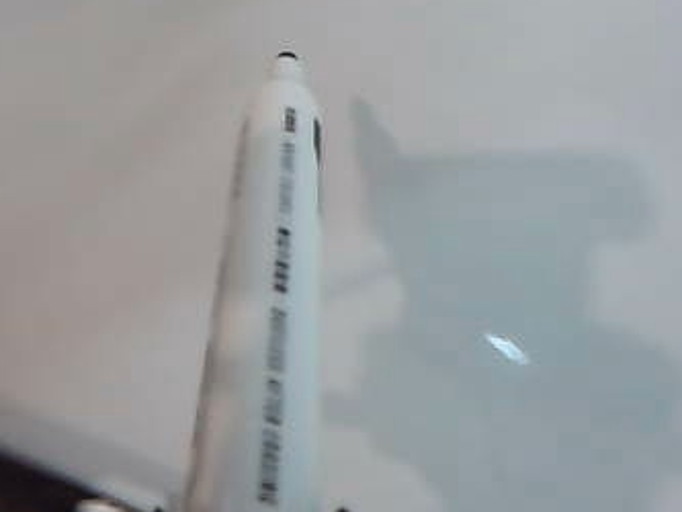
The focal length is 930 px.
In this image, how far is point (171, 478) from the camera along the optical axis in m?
0.61

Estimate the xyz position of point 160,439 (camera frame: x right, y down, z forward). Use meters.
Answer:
(-0.109, 0.110, 0.575)

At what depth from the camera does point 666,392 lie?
38.2 centimetres

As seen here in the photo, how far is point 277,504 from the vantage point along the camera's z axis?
0.320 ft

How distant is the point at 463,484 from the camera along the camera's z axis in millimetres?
440

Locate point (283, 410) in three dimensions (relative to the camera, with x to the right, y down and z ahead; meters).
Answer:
(-0.007, 0.017, 0.108)

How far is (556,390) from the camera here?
396 mm

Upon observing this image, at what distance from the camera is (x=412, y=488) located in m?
0.47

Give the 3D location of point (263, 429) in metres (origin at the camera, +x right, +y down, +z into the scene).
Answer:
(-0.009, 0.019, 0.105)

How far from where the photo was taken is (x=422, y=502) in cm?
47.0

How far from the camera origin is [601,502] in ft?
1.33

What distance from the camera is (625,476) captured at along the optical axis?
393mm
